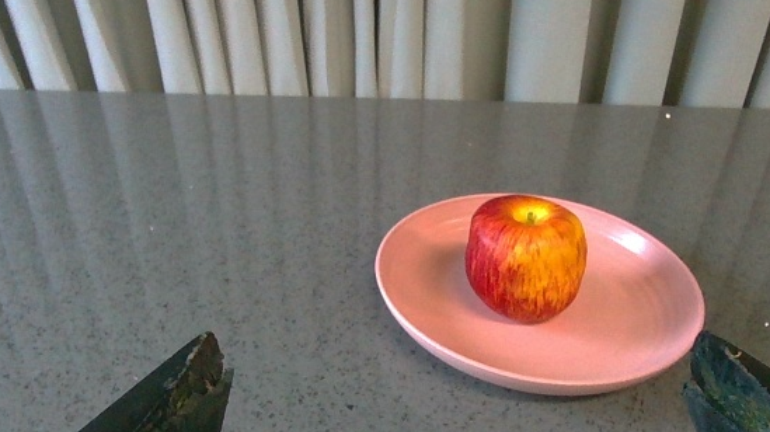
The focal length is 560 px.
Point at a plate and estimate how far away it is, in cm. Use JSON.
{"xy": [636, 319], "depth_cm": 33.0}
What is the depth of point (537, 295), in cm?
30.2
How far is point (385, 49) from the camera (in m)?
0.70
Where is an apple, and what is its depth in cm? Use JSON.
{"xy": [526, 250], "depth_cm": 29.6}
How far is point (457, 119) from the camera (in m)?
0.66
